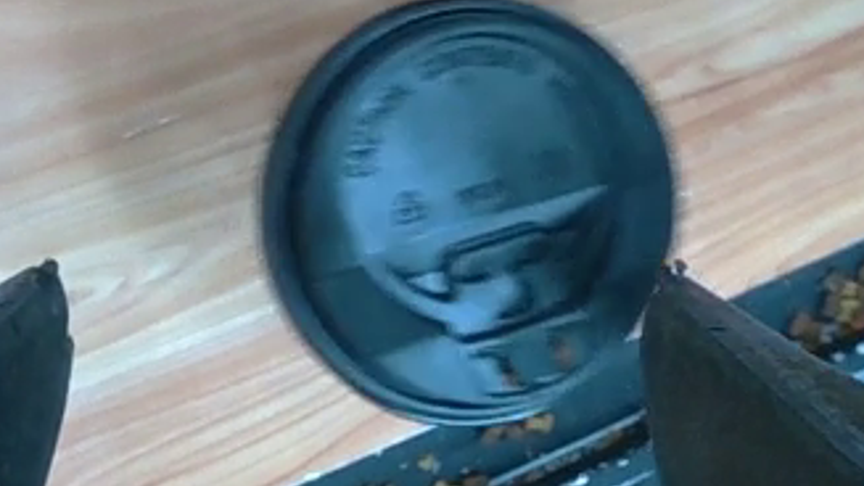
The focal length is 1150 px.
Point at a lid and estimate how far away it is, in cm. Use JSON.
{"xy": [471, 199], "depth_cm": 23.0}
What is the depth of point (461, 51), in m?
0.23
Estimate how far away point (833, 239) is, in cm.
37.8
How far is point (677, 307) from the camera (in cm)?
13.3
